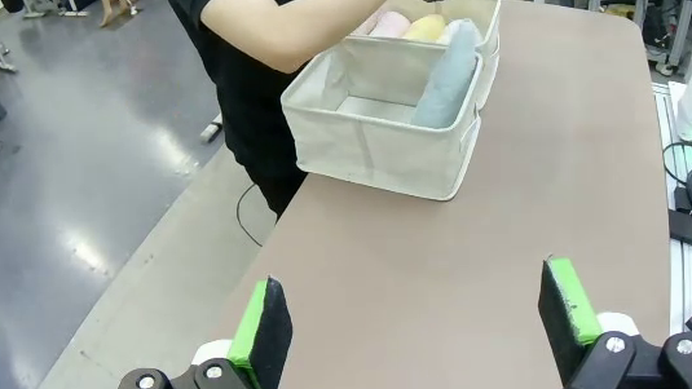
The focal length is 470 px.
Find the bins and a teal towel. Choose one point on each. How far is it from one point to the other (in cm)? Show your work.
Bins: at (387, 123), depth ≈ 64.5 cm
Teal towel: at (448, 79), depth ≈ 70.4 cm
Offset in the image plane ≈ 12.0 cm
Depth offset = 70.4 − 64.5 = 5.9 cm
Straight-line distance = √(offset in the image plane² + depth offset²) = √(12.0² + 5.9²) = 13.4 cm
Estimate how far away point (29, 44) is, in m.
3.626
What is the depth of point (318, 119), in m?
0.696
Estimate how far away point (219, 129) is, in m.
2.338
